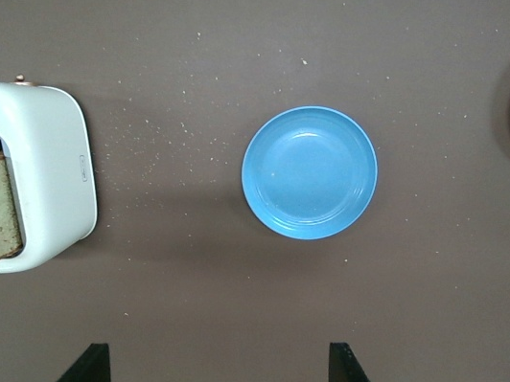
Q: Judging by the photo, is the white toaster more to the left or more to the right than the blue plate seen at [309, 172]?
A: left
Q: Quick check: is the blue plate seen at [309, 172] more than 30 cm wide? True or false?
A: false
